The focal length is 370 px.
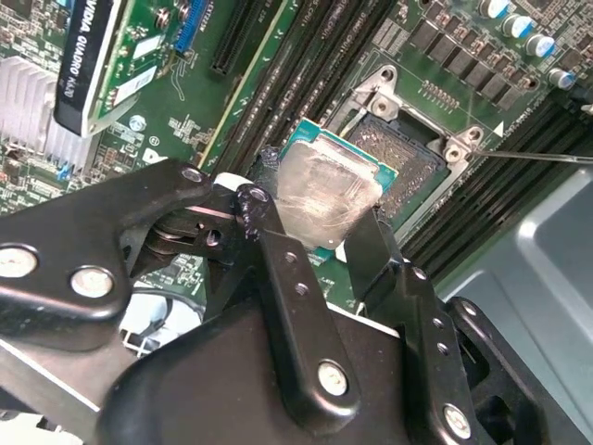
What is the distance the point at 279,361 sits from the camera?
0.07m

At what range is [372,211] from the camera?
147 mm

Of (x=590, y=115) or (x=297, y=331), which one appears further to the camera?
(x=590, y=115)

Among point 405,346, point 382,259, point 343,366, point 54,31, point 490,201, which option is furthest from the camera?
point 490,201

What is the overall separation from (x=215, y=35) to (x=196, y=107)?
34 mm

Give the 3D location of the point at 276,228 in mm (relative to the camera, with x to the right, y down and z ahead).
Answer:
(-5, 2, 102)

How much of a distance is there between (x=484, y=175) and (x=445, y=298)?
0.09 metres

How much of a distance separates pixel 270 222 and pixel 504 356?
7.2 cm

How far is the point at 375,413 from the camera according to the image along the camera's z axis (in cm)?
6.8

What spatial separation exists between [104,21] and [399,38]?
0.391ft

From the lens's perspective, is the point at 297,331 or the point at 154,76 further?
the point at 154,76

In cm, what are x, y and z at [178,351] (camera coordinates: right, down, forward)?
(-1.9, 2.1, 6.0)

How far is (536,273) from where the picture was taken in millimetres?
194

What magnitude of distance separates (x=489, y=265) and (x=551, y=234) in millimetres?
38

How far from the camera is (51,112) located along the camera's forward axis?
172mm

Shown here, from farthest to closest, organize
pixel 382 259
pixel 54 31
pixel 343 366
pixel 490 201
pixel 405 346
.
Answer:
pixel 490 201, pixel 54 31, pixel 382 259, pixel 405 346, pixel 343 366

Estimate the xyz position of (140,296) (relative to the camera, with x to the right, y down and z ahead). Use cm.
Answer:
(-11.5, 5.6, 27.3)

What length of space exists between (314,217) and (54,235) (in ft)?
0.32

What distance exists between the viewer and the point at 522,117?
0.18m

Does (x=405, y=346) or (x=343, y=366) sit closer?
(x=343, y=366)

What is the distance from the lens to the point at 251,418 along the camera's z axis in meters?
0.06

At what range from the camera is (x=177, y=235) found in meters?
0.10

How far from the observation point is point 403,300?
103mm
